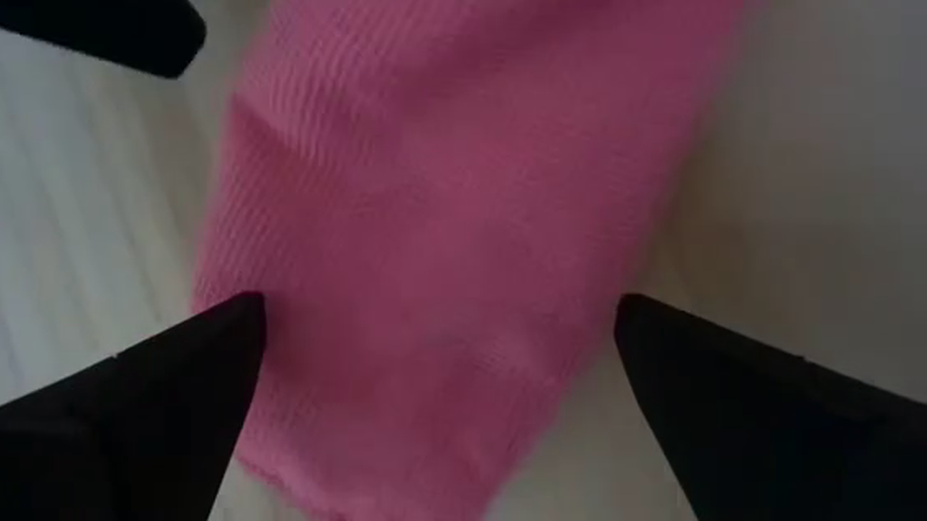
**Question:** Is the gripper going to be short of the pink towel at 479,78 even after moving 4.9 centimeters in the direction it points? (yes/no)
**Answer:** no

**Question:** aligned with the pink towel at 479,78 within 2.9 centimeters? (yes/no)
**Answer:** no

